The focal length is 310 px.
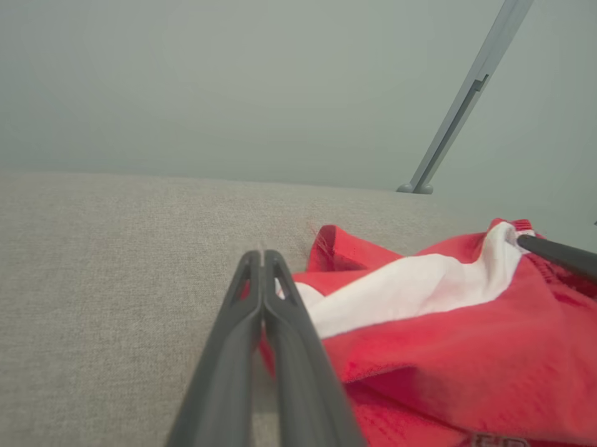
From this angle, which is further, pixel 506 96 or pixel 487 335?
pixel 506 96

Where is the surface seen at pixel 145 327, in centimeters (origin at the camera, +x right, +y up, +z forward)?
(-7.7, -5.3, 14.9)

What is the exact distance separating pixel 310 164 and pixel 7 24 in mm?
506

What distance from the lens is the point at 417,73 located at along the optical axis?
59.6cm

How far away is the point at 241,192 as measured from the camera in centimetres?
29.1

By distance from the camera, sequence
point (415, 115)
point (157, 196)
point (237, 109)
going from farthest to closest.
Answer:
1. point (415, 115)
2. point (237, 109)
3. point (157, 196)

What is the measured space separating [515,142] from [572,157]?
25.1 centimetres

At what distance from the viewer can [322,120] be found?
58.0 cm

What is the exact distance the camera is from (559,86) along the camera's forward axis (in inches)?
29.07

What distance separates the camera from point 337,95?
56.0cm

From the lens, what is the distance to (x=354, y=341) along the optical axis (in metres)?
0.13

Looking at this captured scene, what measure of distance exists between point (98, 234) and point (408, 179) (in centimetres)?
70.4

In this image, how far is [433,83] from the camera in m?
0.62

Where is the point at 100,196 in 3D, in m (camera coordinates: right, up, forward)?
(-0.156, 0.021, 0.227)

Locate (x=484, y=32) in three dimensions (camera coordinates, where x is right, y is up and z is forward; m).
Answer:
(0.354, 0.365, 0.599)

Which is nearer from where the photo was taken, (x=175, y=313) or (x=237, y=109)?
(x=175, y=313)

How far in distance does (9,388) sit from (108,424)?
44 millimetres

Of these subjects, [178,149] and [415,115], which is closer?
[178,149]

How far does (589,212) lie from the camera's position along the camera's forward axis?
1126 mm

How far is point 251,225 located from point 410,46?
1.650 ft

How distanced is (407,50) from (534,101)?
39.8 cm

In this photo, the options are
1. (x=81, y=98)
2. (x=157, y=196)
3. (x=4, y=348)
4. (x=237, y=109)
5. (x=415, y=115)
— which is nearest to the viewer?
(x=4, y=348)

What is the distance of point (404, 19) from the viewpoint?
52.1 cm
